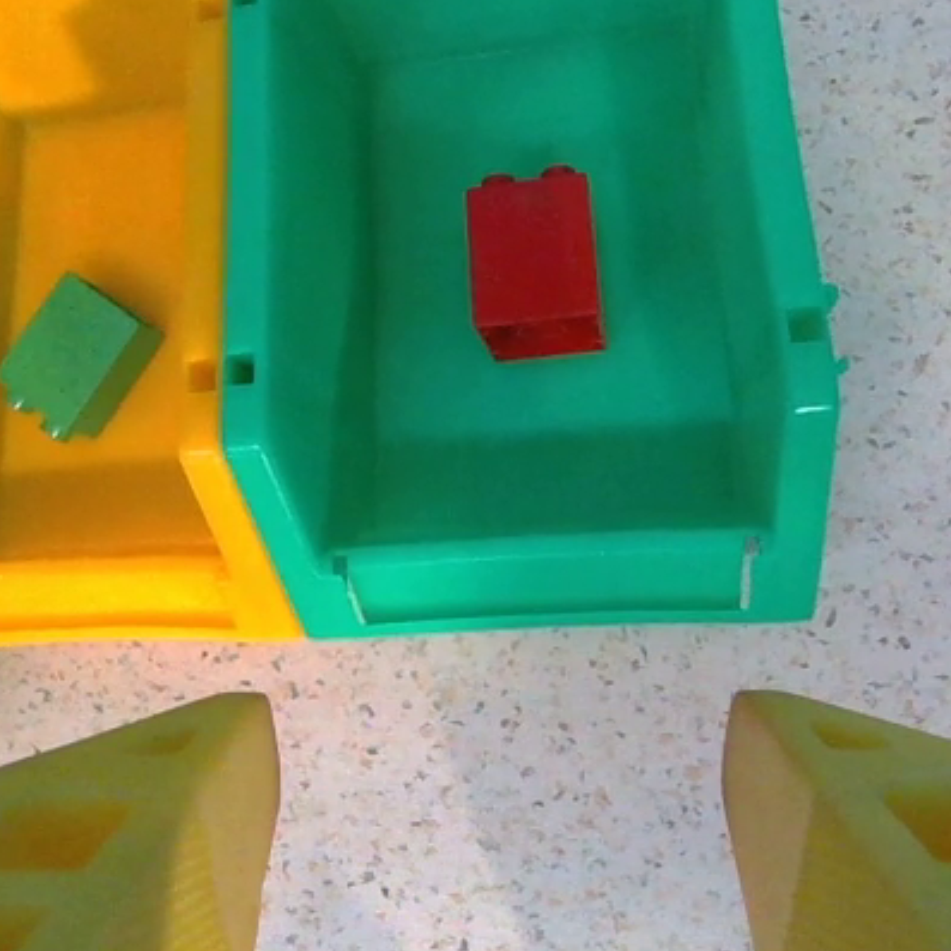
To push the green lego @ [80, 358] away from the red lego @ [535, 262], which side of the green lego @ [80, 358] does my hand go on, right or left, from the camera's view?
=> right
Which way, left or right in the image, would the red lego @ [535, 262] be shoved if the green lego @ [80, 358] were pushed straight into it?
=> right
